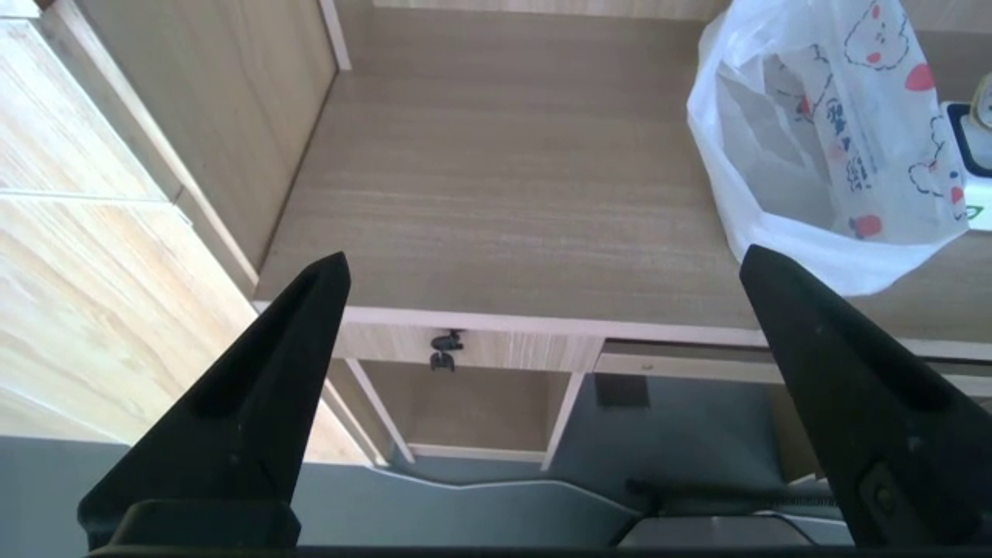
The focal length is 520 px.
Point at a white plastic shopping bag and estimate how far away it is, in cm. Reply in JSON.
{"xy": [822, 130], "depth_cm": 51.8}
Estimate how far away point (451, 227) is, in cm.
47.9
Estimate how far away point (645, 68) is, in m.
0.617
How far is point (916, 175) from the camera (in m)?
0.408
